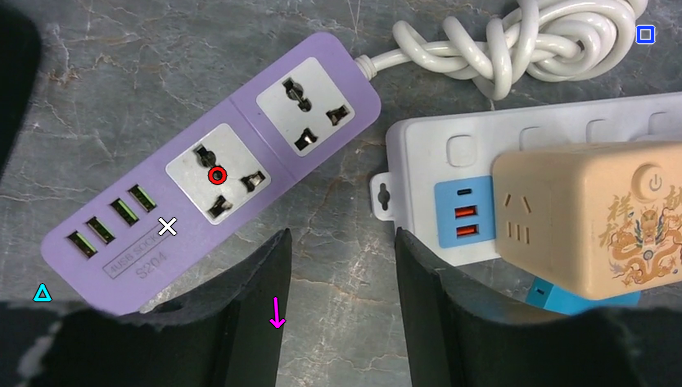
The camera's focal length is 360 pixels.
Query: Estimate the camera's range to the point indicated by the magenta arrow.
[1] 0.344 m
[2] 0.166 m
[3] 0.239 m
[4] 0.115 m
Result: 4
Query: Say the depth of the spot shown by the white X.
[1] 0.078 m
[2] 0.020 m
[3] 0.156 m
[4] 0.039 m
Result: 3
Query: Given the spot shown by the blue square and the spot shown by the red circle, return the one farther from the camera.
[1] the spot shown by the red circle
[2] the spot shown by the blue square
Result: 2
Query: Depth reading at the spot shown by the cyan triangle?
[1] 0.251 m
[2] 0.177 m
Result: 2
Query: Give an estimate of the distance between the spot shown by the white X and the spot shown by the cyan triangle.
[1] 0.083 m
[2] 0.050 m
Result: 1
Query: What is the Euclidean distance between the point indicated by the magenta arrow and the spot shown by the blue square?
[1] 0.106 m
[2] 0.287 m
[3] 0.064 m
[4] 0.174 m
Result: 2
